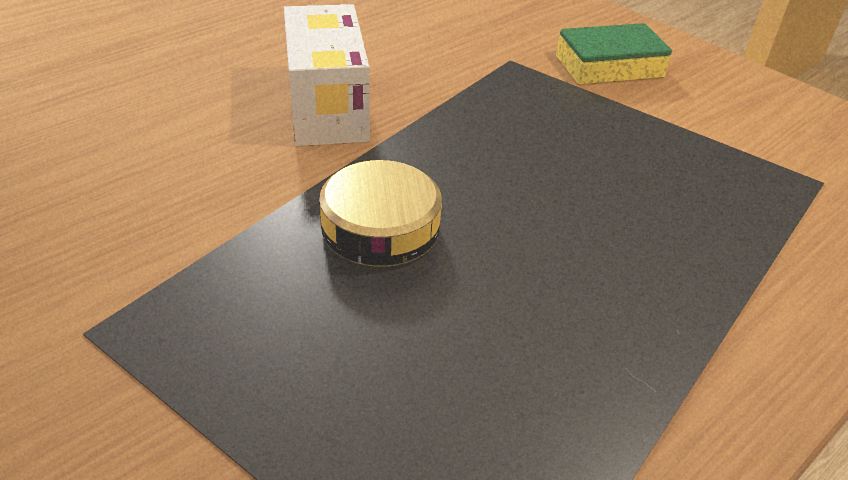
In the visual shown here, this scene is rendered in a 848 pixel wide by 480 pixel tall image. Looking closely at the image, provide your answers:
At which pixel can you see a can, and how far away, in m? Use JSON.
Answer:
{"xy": [380, 213], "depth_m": 0.503}

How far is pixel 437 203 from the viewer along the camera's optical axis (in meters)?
0.517

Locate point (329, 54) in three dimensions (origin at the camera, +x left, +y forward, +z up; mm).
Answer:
(75, 597, 148)

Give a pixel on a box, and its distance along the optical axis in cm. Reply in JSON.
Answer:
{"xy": [327, 75], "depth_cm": 58.4}

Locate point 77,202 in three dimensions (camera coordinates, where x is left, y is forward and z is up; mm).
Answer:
(257, 555, 28)

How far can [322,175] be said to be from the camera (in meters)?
0.594

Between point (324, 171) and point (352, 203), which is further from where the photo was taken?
point (324, 171)

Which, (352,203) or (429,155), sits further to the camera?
(429,155)

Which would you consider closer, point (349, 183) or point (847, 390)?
point (847, 390)

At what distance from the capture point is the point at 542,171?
1.995 ft

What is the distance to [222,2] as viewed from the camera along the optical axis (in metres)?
0.825

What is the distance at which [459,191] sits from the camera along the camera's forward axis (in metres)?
0.583

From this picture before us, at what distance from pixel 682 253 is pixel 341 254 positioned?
0.244m

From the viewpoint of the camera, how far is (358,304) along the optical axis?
0.487 meters

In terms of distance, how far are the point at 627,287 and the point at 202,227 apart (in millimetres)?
302

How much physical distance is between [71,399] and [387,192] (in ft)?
0.768

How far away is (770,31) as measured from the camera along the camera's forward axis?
6.450 ft

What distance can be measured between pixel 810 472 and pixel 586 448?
3.322 feet

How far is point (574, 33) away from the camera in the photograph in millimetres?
737
